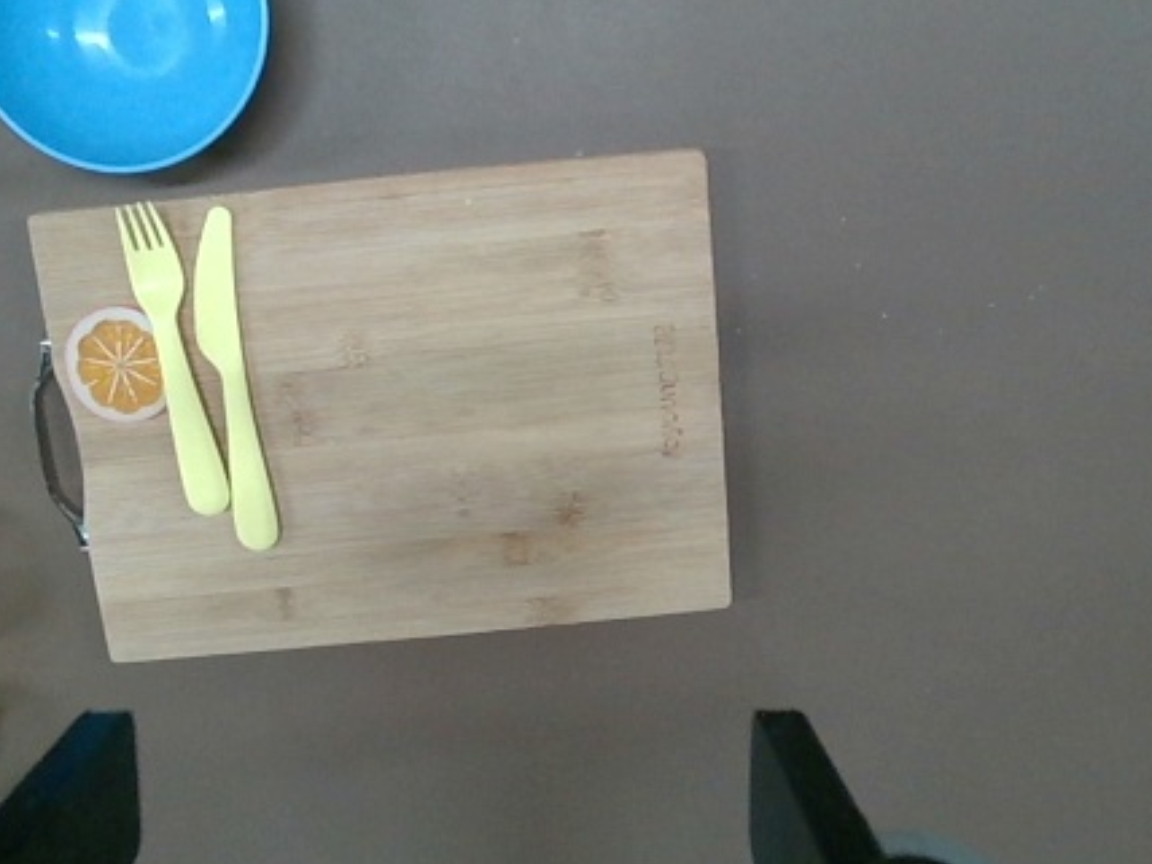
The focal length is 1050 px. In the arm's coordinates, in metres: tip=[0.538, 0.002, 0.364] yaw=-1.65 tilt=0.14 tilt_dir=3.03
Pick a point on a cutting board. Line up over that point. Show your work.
Cutting board: pixel (483, 348)
Going straight down, the gripper lands at: (493, 303)
Error right in the image ≈ -0.006 m
Error up in the image ≈ -0.023 m
Image right, in the arm's axes = (cos(yaw), sin(yaw)) = (cos(-1.65), sin(-1.65)) = (-0.079, -0.997)
Image up, in the arm's axes = (-sin(yaw), cos(yaw)) = (0.997, -0.079)
Move = error right × image right + error up × image up = -0.006 × (-0.079, -0.997) + (-0.023) × (0.997, -0.079) = (-0.022, 0.008) m
Target = tip + move = (0.538, 0.002) + (-0.022, 0.008) = (0.516, 0.010) m
Length of the move = √((-0.022)² + 0.008²) = 0.023 m
Lined up before the move (within 0.02 m)? 0.023 ≥ 0.02, so no
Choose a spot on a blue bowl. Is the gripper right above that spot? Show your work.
Blue bowl: pixel (111, 12)
Going straight down, the gripper lands at: (493, 303)
Error right in the image ≈ -0.175 m
Error up in the image ≈ 0.143 m
Image right, in the arm's axes = (cos(yaw), sin(yaw)) = (cos(-1.65), sin(-1.65)) = (-0.079, -0.997)
Image up, in the arm's axes = (-sin(yaw), cos(yaw)) = (0.997, -0.079)
Move = error right × image right + error up × image up = -0.175 × (-0.079, -0.997) + 0.143 × (0.997, -0.079) = (0.156, 0.163) m
Target = tip + move = (0.538, 0.002) + (0.156, 0.163) = (0.694, 0.165) m
Length of the move = √(0.156² + 0.163²) = 0.226 m
Lined up (within 0.02 m)? 0.226 ≥ 0.02, so no
